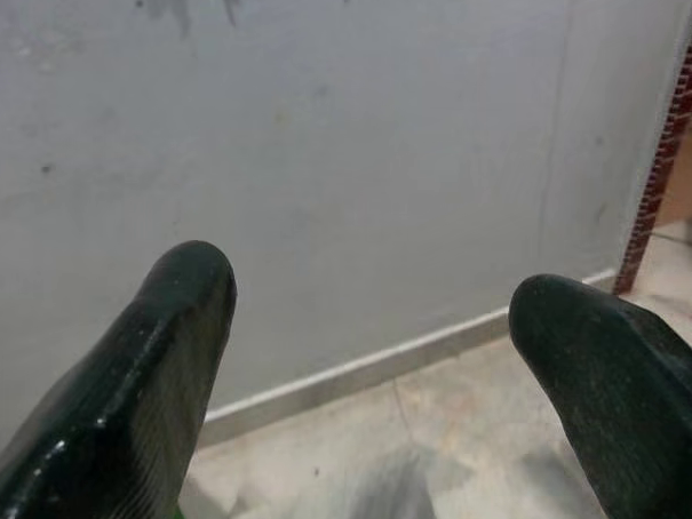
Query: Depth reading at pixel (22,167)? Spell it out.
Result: Sixty-four centimetres.
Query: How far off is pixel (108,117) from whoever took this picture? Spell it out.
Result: Sixty-five centimetres.
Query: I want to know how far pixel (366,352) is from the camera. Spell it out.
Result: One hundred six centimetres.
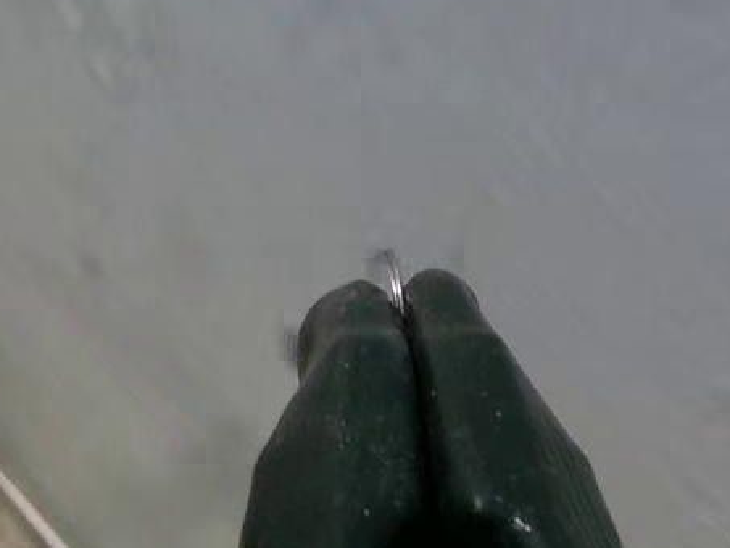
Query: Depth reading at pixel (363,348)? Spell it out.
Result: Seven centimetres.
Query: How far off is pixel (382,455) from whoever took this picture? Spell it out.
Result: Six centimetres.
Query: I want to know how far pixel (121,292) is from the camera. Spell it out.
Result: Thirty-four centimetres.
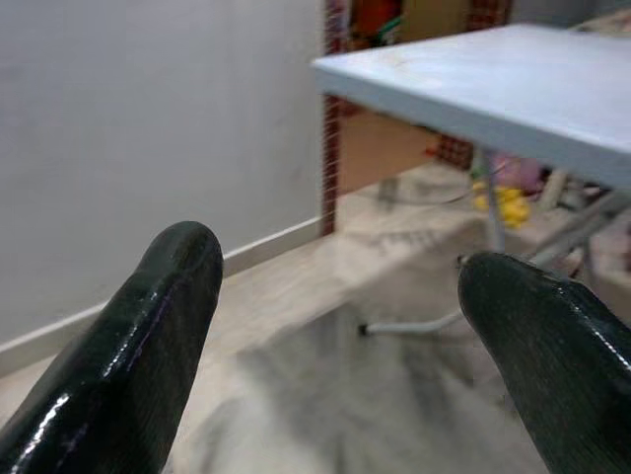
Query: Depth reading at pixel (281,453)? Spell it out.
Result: Eighty-eight centimetres.
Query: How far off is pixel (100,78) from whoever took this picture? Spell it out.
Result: Eighty-eight centimetres.
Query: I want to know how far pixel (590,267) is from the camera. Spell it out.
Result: One hundred four centimetres.
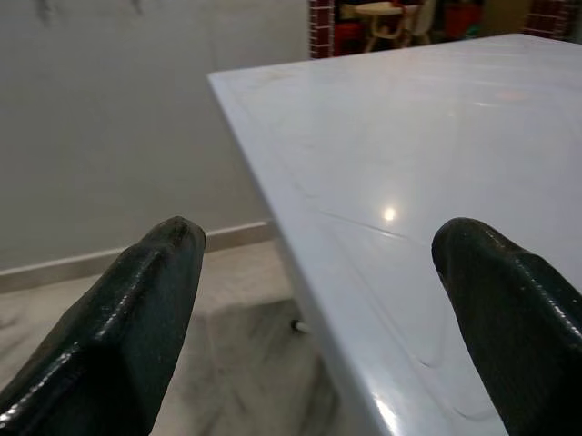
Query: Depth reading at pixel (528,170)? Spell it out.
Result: Thirty-three centimetres.
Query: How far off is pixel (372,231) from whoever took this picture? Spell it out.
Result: Twenty-seven centimetres.
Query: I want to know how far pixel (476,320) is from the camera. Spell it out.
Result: Eight centimetres.
